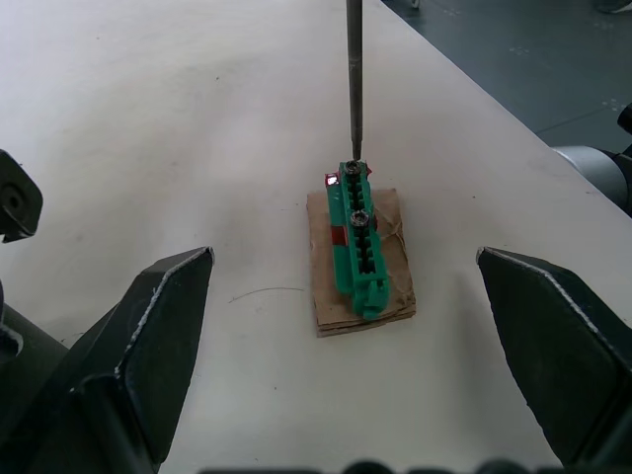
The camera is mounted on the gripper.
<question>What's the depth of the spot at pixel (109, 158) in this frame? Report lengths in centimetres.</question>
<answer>16.4</answer>
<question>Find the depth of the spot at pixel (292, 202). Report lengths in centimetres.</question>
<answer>13.8</answer>
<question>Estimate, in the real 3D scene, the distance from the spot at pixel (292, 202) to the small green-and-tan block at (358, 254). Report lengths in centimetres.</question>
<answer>4.0</answer>
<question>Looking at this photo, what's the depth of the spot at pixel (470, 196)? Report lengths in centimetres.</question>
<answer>13.1</answer>
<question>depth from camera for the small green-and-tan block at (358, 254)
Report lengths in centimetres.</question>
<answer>10.7</answer>
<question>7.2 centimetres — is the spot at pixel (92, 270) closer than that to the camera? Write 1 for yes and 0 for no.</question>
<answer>0</answer>
